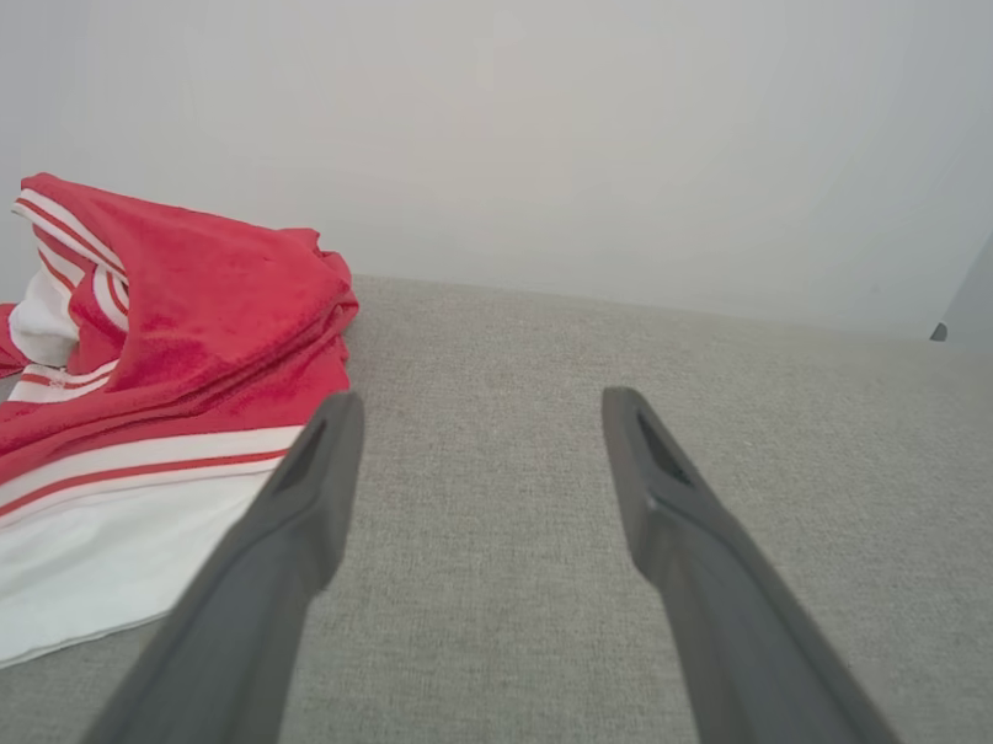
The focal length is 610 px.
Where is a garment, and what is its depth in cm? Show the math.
Location: (167, 343)
Edges: (2, 667), (217, 216)
Apparent size = √((217 - 2)² + (667 - 216)²) = 500 px
Physical size ≈ 20.8 cm
Depth = focal length · physical size / apparent size = 610 · 20.8 / 500 = 25.4 cm
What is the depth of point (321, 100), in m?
0.603
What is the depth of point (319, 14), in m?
0.566
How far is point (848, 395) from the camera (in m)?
0.361
